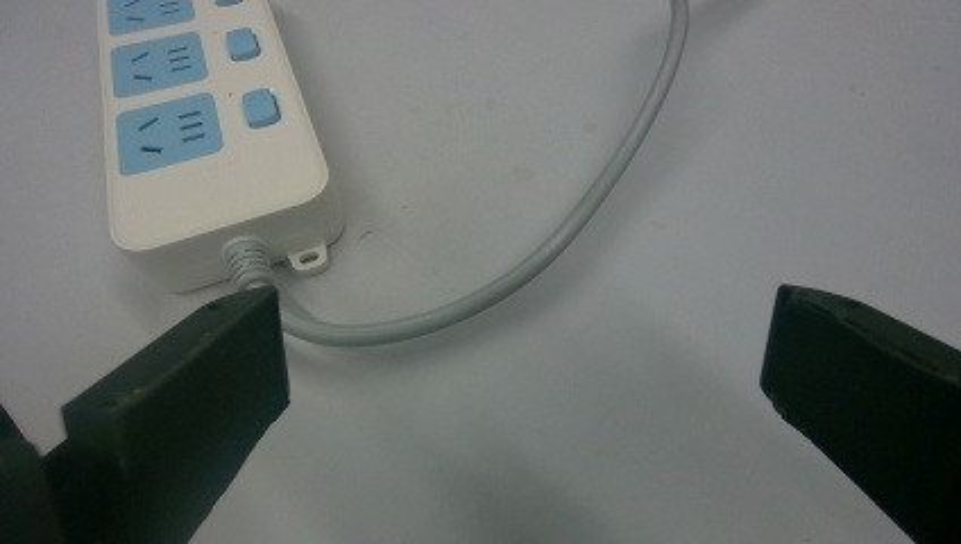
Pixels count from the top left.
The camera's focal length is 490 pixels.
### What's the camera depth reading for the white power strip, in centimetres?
17.4 cm

